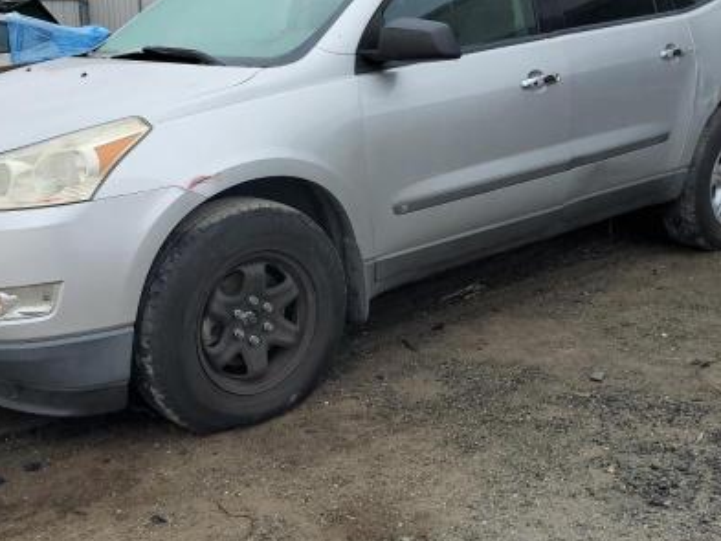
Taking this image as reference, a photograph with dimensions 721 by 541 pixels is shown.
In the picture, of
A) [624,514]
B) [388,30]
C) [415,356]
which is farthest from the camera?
[415,356]

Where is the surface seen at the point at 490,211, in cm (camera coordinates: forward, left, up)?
(418, -56, 25)

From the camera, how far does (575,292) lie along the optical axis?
5.00 metres

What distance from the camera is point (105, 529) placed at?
9.55 feet

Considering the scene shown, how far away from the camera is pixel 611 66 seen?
4.59 m

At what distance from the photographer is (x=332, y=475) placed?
3.19m

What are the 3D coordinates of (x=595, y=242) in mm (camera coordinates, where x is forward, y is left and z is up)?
(5851, -1399, 168)

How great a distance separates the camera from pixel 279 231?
3.37 meters

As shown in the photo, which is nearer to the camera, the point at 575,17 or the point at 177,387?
the point at 177,387

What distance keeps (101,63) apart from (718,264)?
3440 mm

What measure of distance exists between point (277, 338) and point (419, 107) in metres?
1.07

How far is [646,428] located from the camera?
3490mm

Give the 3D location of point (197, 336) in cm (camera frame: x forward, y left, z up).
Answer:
(322, 55, -22)

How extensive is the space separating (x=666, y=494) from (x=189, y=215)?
174cm

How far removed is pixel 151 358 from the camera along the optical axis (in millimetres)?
3129

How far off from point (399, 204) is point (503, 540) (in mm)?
1438

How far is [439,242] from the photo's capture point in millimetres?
4034

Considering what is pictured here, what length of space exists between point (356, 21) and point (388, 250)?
2.97 ft

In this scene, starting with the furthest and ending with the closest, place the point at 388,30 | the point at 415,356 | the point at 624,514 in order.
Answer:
1. the point at 415,356
2. the point at 388,30
3. the point at 624,514

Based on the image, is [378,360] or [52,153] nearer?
[52,153]

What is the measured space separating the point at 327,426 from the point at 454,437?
1.50 ft

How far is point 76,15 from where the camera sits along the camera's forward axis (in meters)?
19.9

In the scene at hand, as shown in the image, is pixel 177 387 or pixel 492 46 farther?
pixel 492 46
